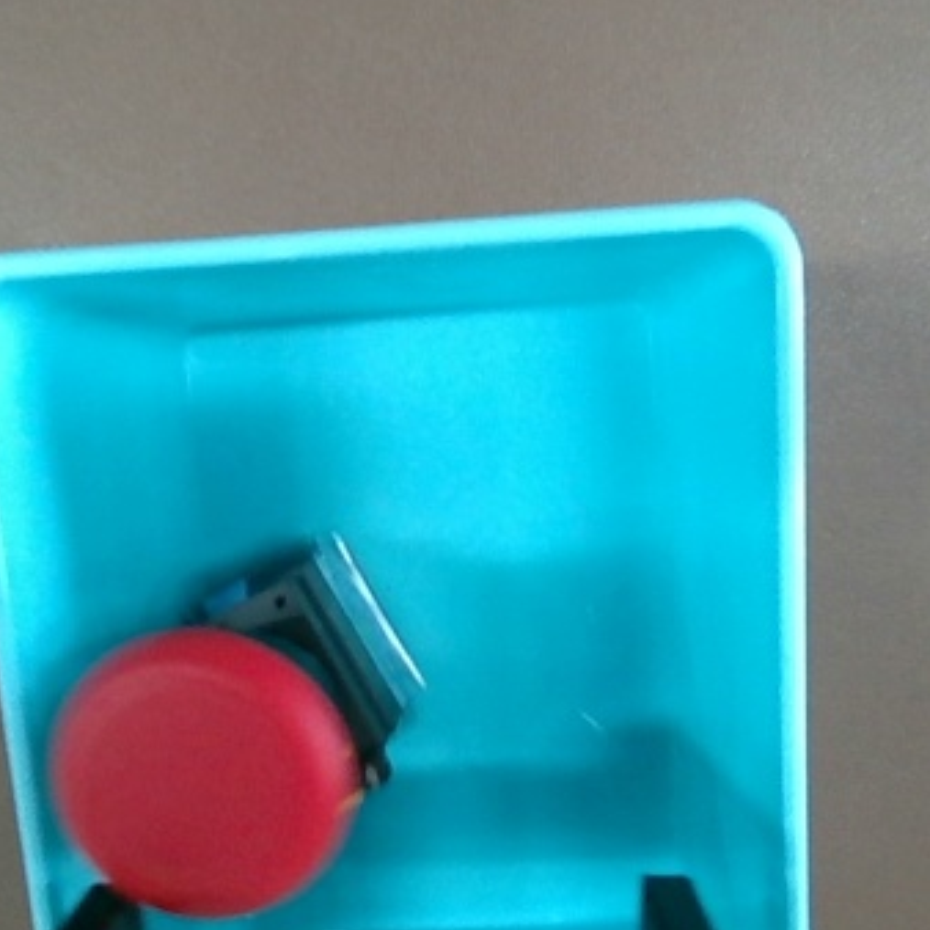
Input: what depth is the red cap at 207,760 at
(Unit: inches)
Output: It's about 5.2 in away.
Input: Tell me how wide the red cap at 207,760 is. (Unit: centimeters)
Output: Just about 3.6 cm.
